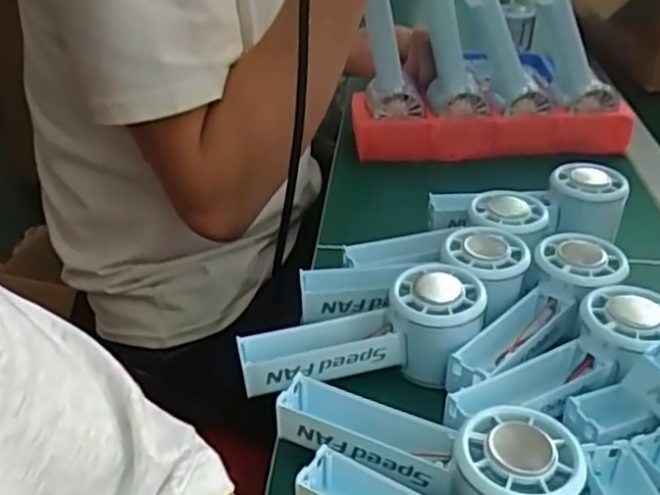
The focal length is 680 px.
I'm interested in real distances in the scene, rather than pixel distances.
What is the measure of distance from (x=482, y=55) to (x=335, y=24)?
0.302 metres

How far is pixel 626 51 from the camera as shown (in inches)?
38.48

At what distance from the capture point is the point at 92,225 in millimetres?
650

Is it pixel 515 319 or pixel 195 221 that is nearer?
pixel 515 319

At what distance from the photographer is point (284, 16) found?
473 mm

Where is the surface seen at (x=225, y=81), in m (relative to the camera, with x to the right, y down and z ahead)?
(-0.077, -0.122, 0.501)

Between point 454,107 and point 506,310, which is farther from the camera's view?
point 454,107

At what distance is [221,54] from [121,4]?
0.259 ft

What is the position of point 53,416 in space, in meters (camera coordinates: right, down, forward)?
(-0.102, 0.062, 0.250)

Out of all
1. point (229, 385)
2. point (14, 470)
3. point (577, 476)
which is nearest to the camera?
point (14, 470)

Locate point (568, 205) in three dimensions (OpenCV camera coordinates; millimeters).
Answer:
(183, -32, 527)

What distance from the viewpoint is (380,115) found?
69.5 cm

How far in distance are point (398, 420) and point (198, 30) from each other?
1.017 ft

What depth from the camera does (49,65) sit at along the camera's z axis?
1.954 feet

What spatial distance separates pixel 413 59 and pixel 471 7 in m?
0.083

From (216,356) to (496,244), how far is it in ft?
1.055

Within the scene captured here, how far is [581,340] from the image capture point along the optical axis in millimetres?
397

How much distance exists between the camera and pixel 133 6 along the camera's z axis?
0.465 meters

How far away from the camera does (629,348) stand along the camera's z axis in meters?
0.376

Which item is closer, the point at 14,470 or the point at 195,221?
the point at 14,470

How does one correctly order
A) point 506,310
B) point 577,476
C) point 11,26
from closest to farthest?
1. point 577,476
2. point 506,310
3. point 11,26

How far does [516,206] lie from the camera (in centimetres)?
49.8

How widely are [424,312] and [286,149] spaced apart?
18.9 cm
